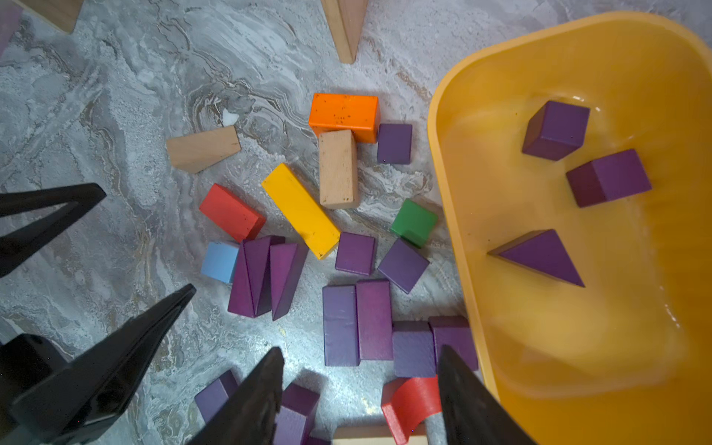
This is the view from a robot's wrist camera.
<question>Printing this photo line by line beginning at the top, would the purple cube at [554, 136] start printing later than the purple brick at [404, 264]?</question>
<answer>no</answer>
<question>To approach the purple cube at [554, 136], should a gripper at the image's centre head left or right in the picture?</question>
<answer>right</answer>
